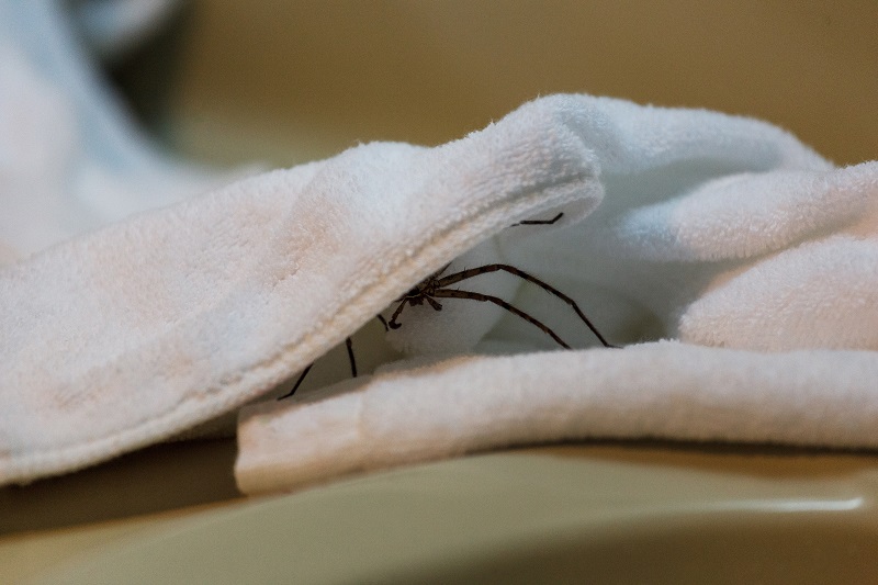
Depth estimate for the brown spider at (442, 292), please. Give it in inches. A rough figure will do. Use a full sentence. The distance between the lens and the brown spider at (442, 292) is 11 inches.
